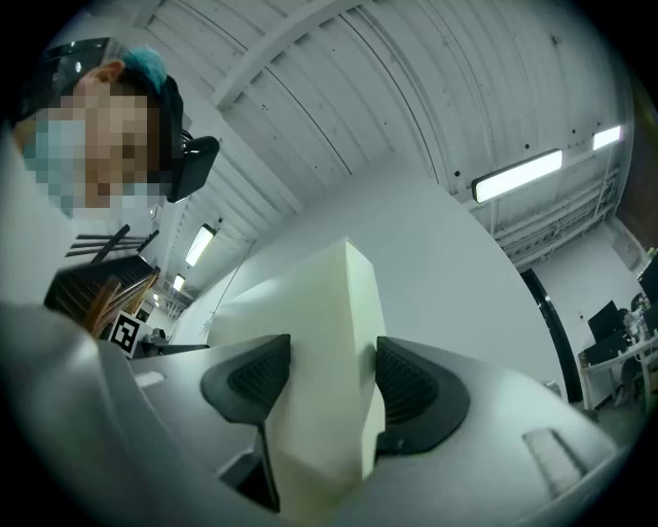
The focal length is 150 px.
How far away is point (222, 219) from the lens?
183.6 cm

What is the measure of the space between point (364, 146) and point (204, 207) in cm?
210.5

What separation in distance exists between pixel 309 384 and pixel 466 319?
32.5 cm

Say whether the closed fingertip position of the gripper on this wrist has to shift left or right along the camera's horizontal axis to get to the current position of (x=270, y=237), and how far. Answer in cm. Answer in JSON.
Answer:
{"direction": "left", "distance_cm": 65.5}

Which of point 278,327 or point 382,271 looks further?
point 382,271

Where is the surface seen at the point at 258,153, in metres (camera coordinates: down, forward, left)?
(-0.917, 1.096, 0.621)

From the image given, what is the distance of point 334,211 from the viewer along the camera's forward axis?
0.981 meters

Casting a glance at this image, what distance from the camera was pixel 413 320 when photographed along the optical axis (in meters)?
0.310

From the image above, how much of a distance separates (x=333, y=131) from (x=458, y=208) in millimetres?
1212

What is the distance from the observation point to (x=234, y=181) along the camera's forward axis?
4.813ft

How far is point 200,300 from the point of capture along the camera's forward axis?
7.932 ft

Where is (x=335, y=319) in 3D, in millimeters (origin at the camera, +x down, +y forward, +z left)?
(36, 92, -3)

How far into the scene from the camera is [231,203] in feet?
5.452

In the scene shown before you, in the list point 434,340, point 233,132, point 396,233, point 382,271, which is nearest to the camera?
point 434,340

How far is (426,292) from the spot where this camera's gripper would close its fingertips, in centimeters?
32.2

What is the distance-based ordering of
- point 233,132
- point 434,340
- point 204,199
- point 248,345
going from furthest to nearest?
point 204,199
point 233,132
point 434,340
point 248,345

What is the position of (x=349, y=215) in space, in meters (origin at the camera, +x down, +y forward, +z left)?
(-0.250, 0.823, -0.096)

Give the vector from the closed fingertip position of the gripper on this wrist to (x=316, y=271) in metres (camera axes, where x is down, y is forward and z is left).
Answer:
(-0.046, 0.007, 0.004)

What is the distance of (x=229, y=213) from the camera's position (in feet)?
5.788

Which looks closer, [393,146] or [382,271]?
[382,271]

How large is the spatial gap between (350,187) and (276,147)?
2.713 ft

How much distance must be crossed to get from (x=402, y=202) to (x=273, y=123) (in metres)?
1.325

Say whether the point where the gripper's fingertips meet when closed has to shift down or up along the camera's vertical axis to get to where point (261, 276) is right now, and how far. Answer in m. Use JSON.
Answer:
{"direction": "down", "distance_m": 0.056}

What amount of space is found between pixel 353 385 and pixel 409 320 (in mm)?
305

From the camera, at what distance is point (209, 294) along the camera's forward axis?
2.068 meters

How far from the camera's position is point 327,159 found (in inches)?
49.66

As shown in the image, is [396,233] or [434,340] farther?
[396,233]
